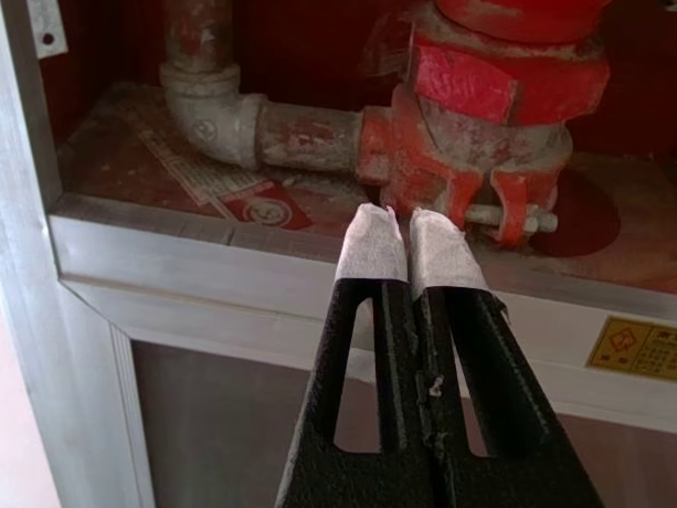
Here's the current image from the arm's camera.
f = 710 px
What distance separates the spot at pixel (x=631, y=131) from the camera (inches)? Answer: Maybe 17 inches.
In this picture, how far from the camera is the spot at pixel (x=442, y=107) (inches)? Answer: The spot at pixel (x=442, y=107) sits about 13 inches away.
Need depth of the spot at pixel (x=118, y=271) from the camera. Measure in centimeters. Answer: Estimated at 36 centimeters.
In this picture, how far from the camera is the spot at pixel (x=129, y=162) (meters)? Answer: It's roughly 0.39 meters from the lens.
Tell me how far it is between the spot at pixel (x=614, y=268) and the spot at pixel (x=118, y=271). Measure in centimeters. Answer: It's about 25 centimeters.
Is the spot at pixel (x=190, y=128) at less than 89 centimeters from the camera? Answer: Yes.
